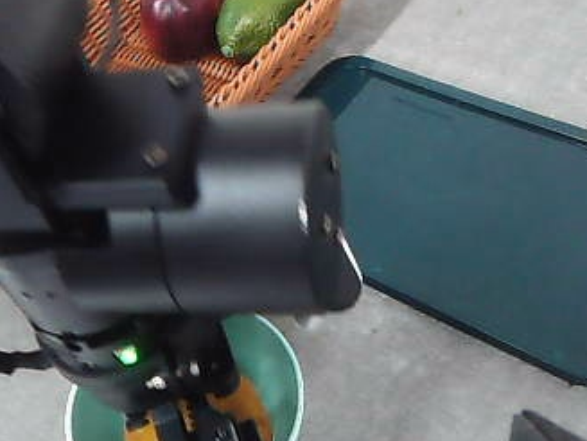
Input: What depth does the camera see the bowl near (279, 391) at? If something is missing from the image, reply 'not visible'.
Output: About 0.40 m from the camera.
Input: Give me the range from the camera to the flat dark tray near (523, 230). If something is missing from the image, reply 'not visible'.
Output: Its depth is about 0.49 m.
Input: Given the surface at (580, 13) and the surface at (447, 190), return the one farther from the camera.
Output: The surface at (580, 13) is more distant.
